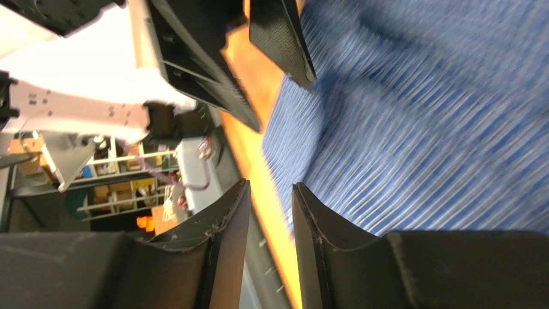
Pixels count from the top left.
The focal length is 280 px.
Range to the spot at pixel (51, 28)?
23.6 cm

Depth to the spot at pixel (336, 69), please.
21.3 cm

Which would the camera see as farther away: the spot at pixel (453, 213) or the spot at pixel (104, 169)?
the spot at pixel (104, 169)

